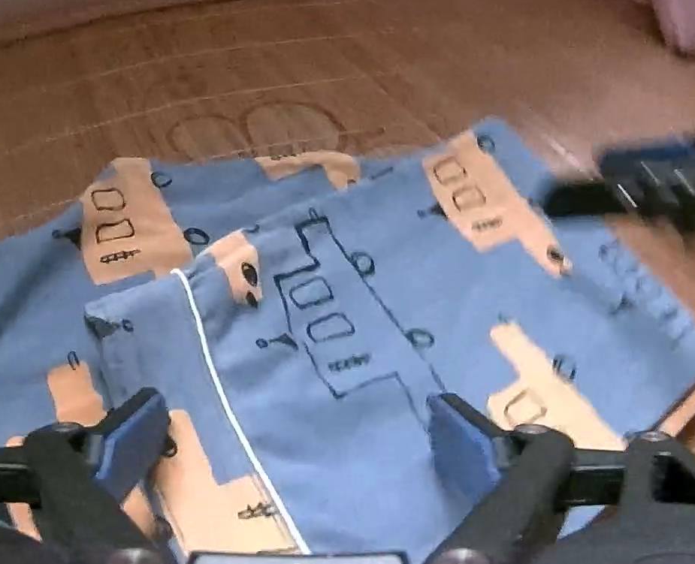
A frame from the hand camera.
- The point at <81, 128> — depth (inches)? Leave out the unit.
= 10.2
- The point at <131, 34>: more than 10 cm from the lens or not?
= yes
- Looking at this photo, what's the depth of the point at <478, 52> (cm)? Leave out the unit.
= 39.3
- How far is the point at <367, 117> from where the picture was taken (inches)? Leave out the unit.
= 11.7
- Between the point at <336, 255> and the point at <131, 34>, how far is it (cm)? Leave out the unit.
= 26.4
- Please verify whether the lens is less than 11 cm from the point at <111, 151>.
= no
